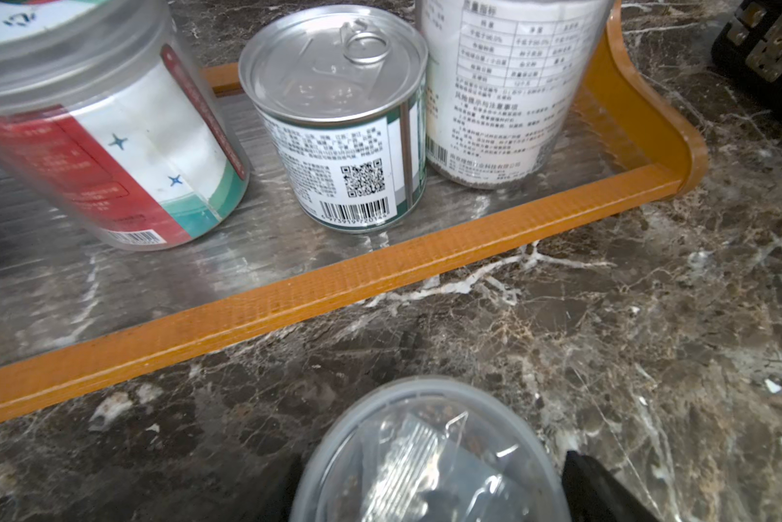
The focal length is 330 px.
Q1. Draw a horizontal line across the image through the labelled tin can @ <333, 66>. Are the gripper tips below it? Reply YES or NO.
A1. YES.

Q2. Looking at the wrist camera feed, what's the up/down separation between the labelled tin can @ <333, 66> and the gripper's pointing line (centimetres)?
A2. The gripper-frame vertical offset from the gripper line to the labelled tin can @ <333, 66> comes out to 10.2 cm up.

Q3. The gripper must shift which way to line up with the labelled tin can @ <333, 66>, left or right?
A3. In the photo, the labelled tin can @ <333, 66> is found to the left of the gripper.

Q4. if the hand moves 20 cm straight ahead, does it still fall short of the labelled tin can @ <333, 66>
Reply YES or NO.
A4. NO

